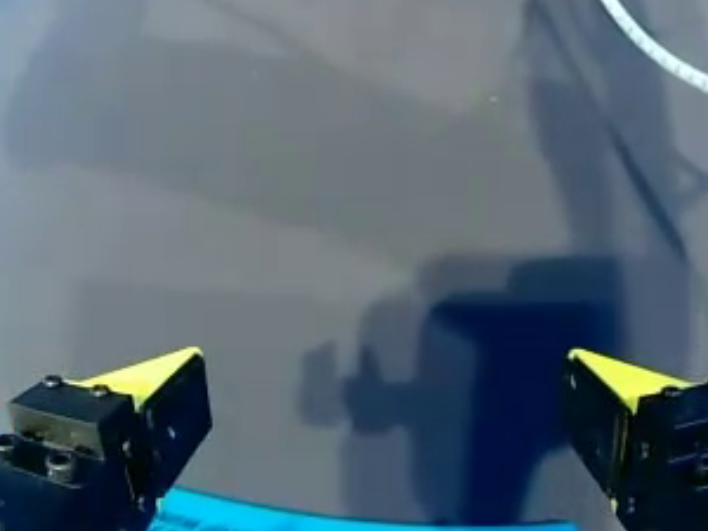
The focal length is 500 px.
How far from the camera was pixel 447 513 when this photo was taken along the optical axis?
0.287 m

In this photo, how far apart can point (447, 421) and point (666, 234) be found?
18.7cm

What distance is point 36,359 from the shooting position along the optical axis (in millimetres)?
351

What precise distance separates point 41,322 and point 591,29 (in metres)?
0.495

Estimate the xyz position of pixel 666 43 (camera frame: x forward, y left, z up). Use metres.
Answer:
(0.301, -0.242, 0.161)

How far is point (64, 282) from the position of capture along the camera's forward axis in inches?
14.00

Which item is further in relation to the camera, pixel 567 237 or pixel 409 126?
pixel 409 126

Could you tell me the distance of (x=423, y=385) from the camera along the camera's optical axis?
0.988 ft

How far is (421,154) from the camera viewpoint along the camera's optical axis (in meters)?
0.322

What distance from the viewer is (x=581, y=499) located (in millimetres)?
273

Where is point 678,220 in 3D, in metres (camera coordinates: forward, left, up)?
(0.285, -0.218, 0.021)

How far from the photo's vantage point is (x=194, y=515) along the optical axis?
27.3 cm

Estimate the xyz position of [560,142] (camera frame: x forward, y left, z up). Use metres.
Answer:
(0.307, -0.139, 0.079)

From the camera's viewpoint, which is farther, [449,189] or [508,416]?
[449,189]

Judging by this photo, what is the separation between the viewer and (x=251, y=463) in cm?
31.1

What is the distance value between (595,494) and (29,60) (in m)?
0.615

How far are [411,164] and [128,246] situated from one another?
0.217 metres

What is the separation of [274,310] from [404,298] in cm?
8.4

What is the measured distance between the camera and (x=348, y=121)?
1.096 feet

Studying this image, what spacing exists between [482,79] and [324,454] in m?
0.274

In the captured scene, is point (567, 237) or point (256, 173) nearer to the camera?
point (567, 237)
